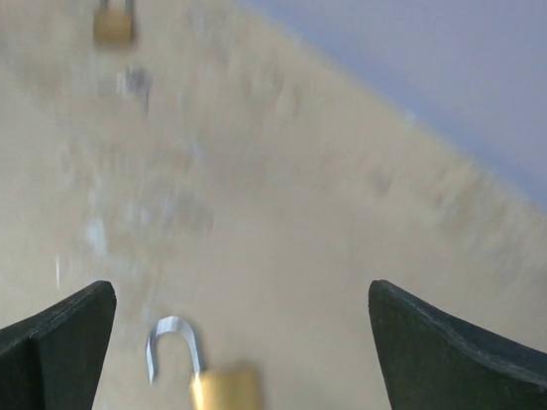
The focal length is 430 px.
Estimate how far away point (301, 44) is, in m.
0.386
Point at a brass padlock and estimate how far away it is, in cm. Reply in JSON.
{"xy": [113, 25], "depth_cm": 34.9}
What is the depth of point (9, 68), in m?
0.338
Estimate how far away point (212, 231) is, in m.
0.344
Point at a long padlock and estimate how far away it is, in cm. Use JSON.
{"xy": [227, 400], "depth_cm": 31.0}
